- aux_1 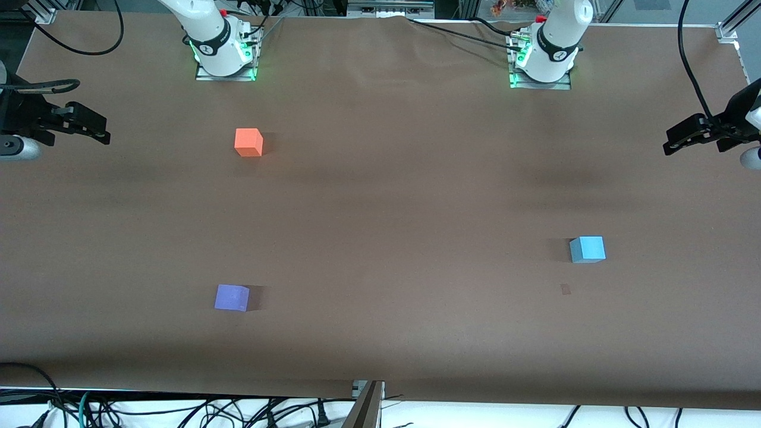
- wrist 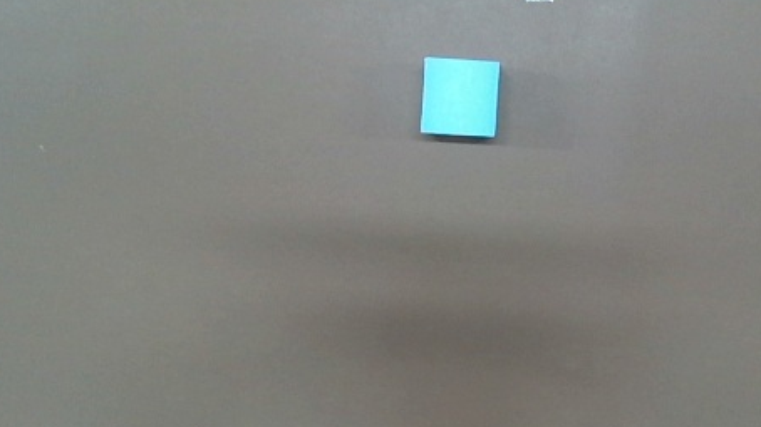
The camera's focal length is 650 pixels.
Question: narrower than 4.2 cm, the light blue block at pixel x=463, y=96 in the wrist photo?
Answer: no

